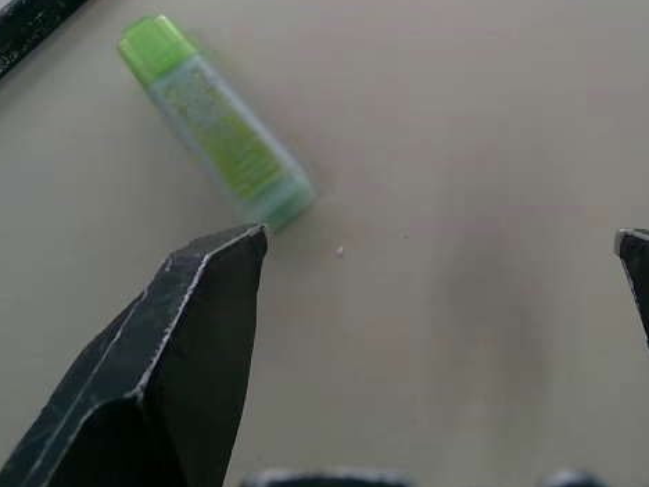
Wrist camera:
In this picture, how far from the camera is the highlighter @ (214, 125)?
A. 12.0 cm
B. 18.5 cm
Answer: B
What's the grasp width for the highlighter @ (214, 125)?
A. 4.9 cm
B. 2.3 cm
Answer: B
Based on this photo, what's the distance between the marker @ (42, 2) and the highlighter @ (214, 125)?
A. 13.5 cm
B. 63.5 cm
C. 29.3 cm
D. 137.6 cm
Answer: A
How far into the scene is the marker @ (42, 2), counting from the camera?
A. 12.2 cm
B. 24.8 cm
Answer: B
